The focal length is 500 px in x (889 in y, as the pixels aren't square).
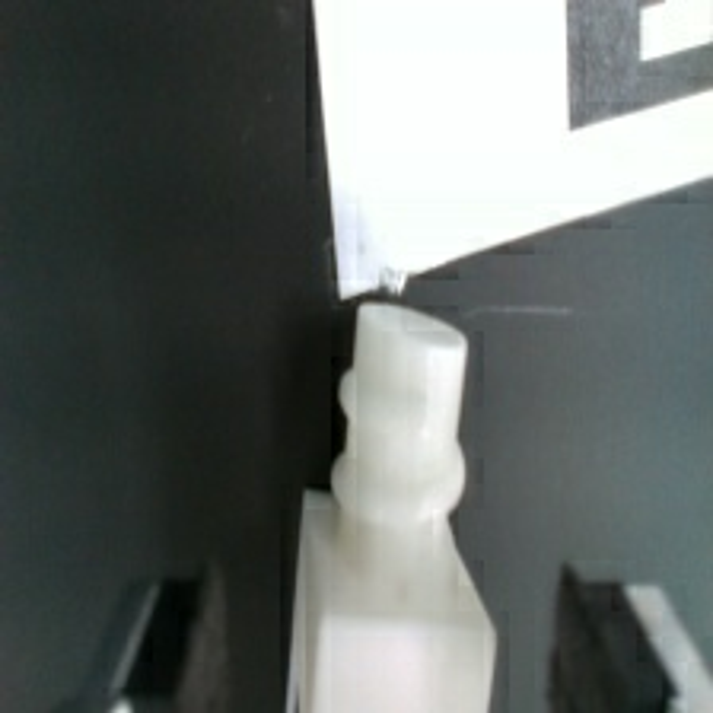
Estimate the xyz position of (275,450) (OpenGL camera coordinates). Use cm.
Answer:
(-1.8, -1.2, -10.6)

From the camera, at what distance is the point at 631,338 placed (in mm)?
119

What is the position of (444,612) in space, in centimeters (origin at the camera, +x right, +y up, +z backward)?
(1.2, -2.2, -7.5)

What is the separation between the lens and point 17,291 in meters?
0.093

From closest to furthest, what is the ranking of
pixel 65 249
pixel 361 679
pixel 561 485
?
pixel 361 679 → pixel 65 249 → pixel 561 485

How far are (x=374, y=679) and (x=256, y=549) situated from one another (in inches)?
1.67

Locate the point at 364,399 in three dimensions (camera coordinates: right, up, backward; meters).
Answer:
(0.000, -0.004, -0.080)

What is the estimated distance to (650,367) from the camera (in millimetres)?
121

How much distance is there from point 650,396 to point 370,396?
8.0 cm

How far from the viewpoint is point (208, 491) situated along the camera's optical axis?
0.104m

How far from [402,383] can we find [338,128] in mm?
37

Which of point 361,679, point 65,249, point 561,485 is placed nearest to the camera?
point 361,679

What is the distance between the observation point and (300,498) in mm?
108

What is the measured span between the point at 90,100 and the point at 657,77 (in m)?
0.117

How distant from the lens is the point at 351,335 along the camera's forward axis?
0.347 ft

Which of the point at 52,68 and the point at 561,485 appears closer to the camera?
the point at 52,68

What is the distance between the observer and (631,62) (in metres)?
0.110

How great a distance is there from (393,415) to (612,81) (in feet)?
0.230

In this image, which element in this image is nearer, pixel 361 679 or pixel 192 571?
pixel 361 679

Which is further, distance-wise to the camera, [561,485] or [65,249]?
[561,485]

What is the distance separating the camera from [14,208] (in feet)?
0.299

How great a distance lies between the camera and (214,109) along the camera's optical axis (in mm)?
95

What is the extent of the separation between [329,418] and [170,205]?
4.0cm
